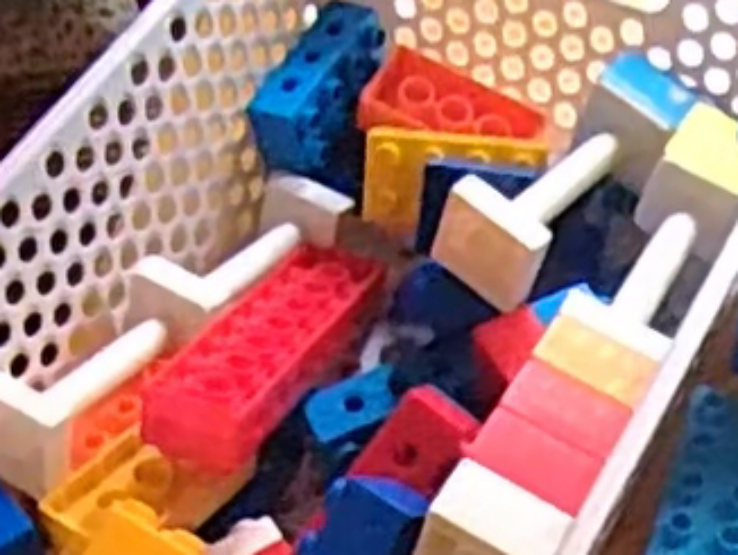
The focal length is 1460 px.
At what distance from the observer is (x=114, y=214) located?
479 millimetres

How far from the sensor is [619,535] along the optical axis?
17.98 inches

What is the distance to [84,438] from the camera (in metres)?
0.448

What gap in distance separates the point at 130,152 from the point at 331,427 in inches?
4.36

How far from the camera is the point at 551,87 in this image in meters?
0.557

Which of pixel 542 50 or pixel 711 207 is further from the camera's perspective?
pixel 542 50

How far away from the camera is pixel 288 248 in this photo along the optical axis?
512mm

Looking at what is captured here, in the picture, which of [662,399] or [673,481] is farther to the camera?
[673,481]

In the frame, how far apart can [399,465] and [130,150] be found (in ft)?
0.484

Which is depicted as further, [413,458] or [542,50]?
[542,50]

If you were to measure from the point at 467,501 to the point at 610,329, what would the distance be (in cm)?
7.5

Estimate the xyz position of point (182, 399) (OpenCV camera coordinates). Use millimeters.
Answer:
(-54, 35, 419)

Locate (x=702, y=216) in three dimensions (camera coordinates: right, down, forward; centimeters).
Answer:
(10.2, -1.9, 44.4)

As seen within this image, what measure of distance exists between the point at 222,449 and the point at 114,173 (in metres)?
0.107

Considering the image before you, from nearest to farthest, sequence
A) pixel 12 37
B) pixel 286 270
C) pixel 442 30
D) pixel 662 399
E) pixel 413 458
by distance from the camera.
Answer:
1. pixel 662 399
2. pixel 413 458
3. pixel 286 270
4. pixel 442 30
5. pixel 12 37

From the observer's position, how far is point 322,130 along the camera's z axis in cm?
53.7

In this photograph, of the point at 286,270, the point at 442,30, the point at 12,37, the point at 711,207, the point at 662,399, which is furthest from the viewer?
the point at 12,37

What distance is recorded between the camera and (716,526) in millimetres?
450

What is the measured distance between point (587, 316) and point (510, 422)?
0.045 m

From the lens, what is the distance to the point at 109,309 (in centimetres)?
49.0

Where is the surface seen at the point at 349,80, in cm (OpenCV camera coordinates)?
(-0.7, -7.2, 53.6)

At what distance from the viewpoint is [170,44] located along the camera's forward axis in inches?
18.97

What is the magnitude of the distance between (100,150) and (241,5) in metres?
0.081
